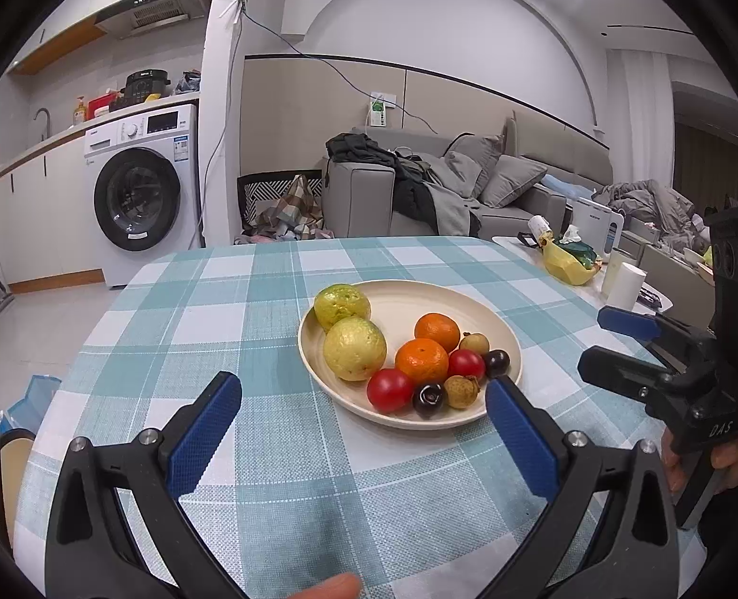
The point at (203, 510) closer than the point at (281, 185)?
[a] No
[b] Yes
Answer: [b] Yes
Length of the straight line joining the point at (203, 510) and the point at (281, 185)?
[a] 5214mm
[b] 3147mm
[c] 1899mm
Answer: [c] 1899mm
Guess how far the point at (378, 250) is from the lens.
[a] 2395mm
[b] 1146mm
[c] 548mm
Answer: [c] 548mm
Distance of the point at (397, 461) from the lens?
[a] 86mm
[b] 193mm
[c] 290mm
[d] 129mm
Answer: [b] 193mm
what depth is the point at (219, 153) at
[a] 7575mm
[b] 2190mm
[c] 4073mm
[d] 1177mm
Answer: [d] 1177mm
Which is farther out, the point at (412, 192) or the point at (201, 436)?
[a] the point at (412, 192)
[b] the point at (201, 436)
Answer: [a] the point at (412, 192)
